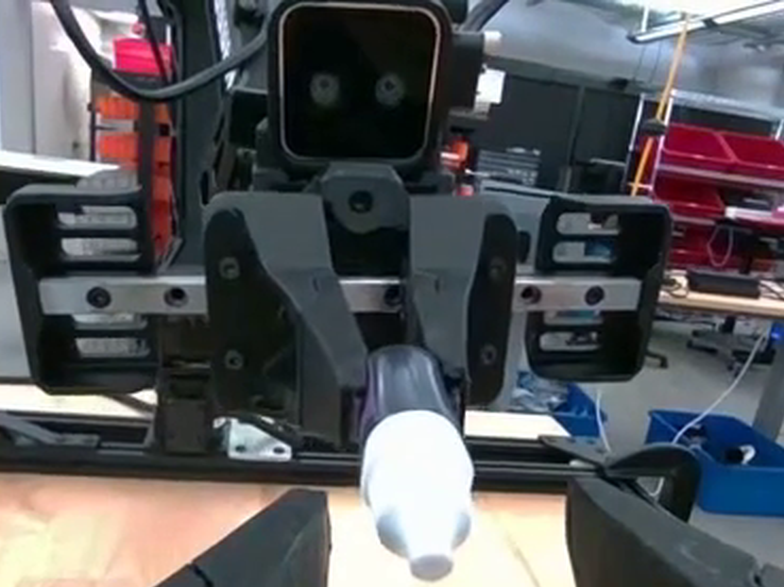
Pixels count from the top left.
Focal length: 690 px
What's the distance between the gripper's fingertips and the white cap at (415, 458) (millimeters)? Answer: 12
